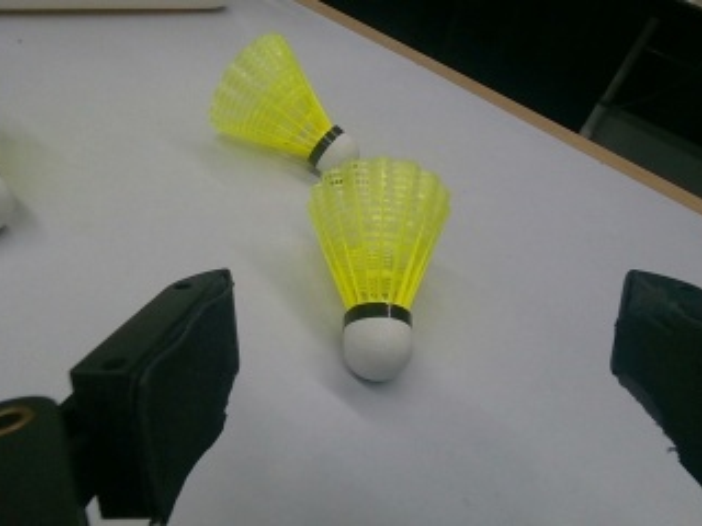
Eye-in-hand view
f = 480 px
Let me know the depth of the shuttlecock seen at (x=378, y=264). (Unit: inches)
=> 7.2 in
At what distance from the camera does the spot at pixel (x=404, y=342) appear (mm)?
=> 173 mm
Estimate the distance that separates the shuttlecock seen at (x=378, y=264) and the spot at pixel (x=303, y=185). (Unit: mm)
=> 103 mm
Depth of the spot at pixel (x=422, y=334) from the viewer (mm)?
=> 206 mm
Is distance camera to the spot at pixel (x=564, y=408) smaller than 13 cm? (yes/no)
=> no
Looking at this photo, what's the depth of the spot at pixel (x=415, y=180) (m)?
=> 0.189 m
